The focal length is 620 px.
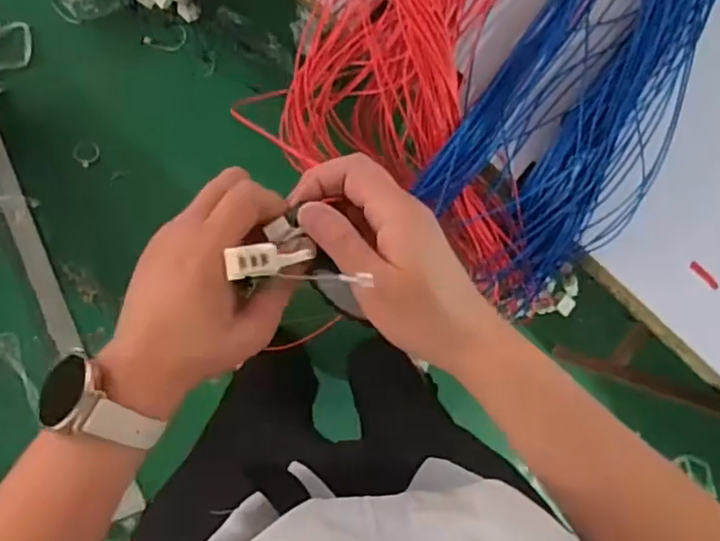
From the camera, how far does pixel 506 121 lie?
24.35 inches

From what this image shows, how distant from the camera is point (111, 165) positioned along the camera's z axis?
1306 millimetres

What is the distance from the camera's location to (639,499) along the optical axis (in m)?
0.329

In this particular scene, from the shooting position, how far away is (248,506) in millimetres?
407

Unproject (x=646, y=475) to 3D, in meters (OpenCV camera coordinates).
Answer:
(0.152, 0.109, 0.330)

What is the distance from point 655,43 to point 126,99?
1.039 metres

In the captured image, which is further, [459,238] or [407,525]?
[459,238]

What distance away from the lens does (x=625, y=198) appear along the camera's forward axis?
613 mm

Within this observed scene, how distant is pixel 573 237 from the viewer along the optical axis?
0.641m

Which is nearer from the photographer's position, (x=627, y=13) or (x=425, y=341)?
(x=425, y=341)

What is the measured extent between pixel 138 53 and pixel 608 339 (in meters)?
1.168

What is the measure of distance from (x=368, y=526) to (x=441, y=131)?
0.418 m

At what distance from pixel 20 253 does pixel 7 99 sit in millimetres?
305

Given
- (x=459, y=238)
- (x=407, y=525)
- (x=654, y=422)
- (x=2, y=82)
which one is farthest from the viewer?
(x=654, y=422)

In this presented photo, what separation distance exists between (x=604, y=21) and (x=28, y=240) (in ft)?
3.606

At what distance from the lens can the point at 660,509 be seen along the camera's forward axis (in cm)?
32.5

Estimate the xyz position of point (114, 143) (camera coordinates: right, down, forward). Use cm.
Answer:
(-51.6, -26.8, 130.1)

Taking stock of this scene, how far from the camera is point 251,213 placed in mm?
328

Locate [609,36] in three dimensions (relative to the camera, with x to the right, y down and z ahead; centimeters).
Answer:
(25.1, -23.5, 61.9)

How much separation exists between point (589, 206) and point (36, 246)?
3.481 feet

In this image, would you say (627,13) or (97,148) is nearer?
(627,13)

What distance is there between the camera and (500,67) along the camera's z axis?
612 millimetres

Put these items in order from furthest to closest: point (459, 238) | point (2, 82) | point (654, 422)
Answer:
point (654, 422) > point (2, 82) > point (459, 238)
